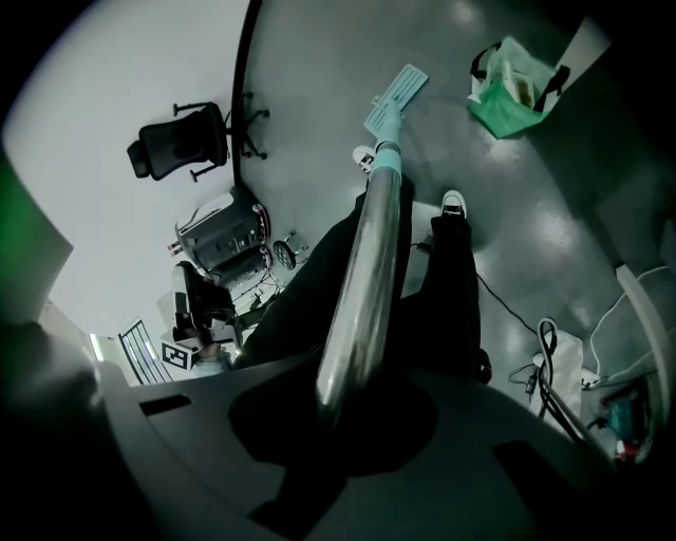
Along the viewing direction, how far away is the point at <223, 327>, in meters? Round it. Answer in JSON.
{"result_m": 0.24}
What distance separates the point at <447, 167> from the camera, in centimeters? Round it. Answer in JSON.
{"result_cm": 50}
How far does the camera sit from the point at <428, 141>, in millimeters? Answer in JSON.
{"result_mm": 488}
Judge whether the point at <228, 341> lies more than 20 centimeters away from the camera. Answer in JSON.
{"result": true}
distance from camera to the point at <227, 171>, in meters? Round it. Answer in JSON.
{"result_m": 1.56}
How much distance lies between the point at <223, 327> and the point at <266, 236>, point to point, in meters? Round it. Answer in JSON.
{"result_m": 2.05}
